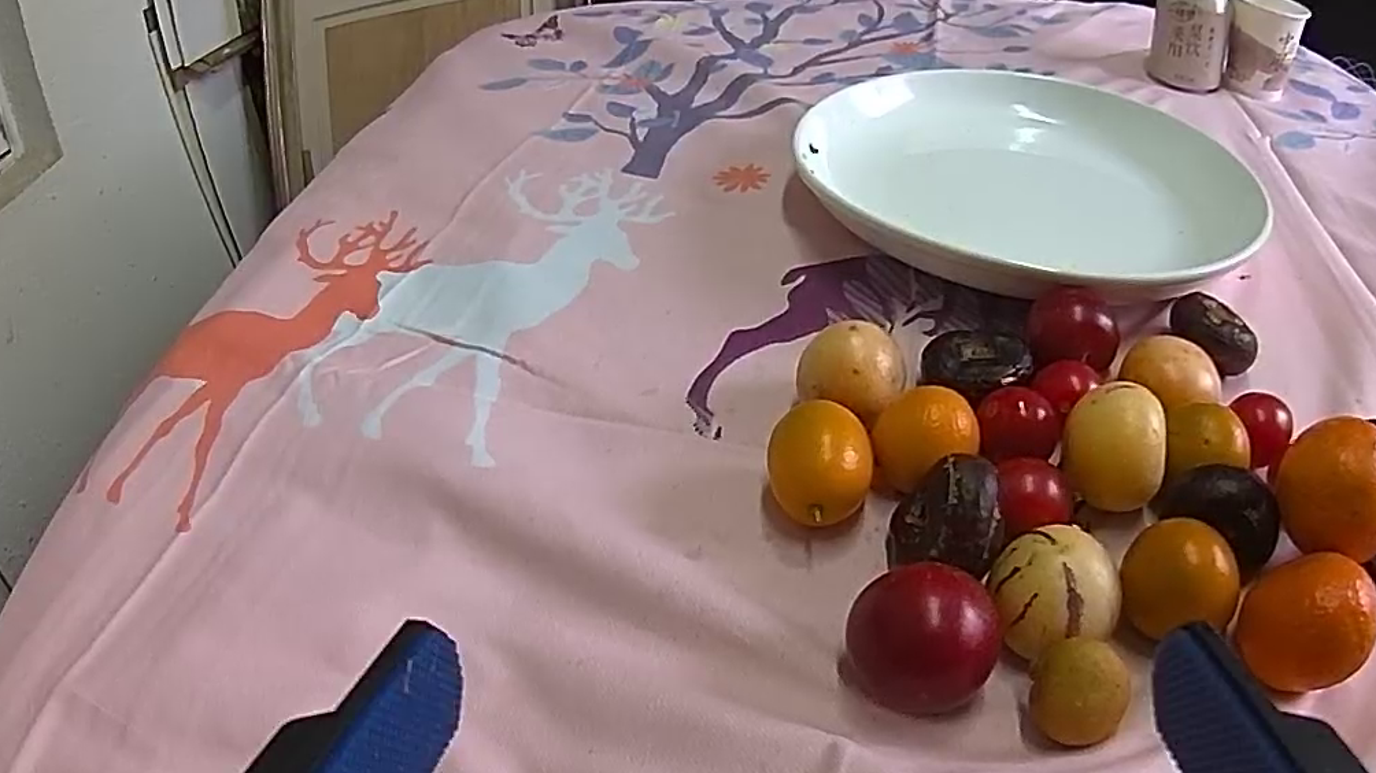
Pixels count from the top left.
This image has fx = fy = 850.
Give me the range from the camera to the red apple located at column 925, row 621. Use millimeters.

208

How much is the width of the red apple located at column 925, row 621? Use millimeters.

40

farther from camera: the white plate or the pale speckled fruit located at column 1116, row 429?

white plate

